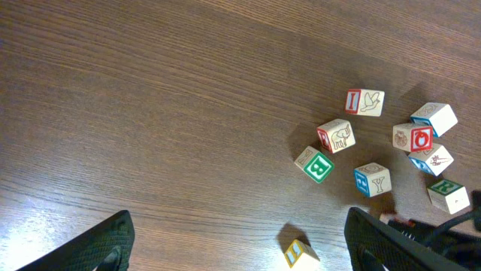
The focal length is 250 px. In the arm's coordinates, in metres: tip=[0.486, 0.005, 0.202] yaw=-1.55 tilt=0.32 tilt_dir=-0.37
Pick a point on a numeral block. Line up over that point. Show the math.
Numeral block: pixel (431, 160)
Going straight down, the gripper lands at: (219, 136)
Offset right in the image ~ 0.269 m
Offset up in the image ~ -0.030 m
Image right, in the arm's axes = (cos(yaw), sin(yaw)) = (cos(-1.55), sin(-1.55)) = (0.021, -1.000)
Image up, in the arm's axes = (-sin(yaw), cos(yaw)) = (1.000, 0.021)
Move = offset right * image right + offset up * image up = 0.269 * (0.021, -1.000) + (-0.030) * (1.000, 0.021) = (-0.024, -0.270) m
Target = tip + move = (0.486, 0.005) + (-0.024, -0.270) = (0.462, -0.265) m
Length of the move = sqrt((-0.024)**2 + (-0.270)**2) = 0.271 m
Lined up to begin with (within 0.02 m)? 0.271 >= 0.02, so no
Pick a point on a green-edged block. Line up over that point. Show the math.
Green-edged block: pixel (319, 166)
Going straight down, the gripper lands at: (219, 136)
Offset right in the image ~ 0.118 m
Offset up in the image ~ -0.033 m
Image right, in the arm's axes = (cos(yaw), sin(yaw)) = (cos(-1.55), sin(-1.55)) = (0.021, -1.000)
Image up, in the arm's axes = (-sin(yaw), cos(yaw)) = (1.000, 0.021)
Move = offset right * image right + offset up * image up = 0.118 * (0.021, -1.000) + (-0.033) * (1.000, 0.021) = (-0.031, -0.119) m
Target = tip + move = (0.486, 0.005) + (-0.031, -0.119) = (0.455, -0.114) m
Length of the move = sqrt((-0.031)**2 + (-0.119)**2) = 0.123 m
Lined up to begin with (within 0.02 m)? 0.123 >= 0.02, so no
